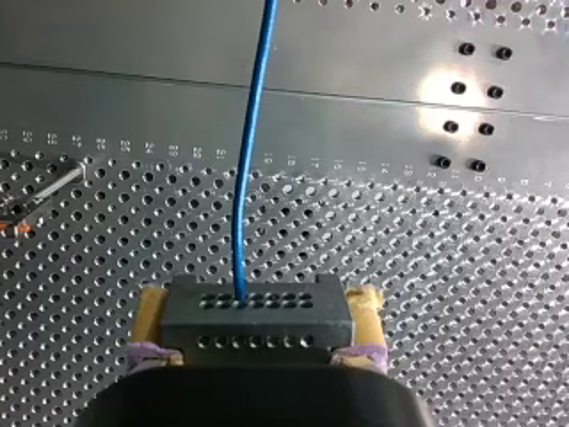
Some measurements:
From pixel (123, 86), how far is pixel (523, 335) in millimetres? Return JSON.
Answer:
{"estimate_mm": 426}
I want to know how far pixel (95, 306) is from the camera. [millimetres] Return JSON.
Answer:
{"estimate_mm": 479}
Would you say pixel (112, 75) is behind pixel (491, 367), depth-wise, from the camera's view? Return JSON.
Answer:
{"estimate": false}
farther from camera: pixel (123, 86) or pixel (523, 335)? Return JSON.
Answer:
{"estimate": "pixel (523, 335)"}
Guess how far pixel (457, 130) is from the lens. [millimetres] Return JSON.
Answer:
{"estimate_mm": 458}
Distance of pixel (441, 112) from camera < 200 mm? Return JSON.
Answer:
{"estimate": false}
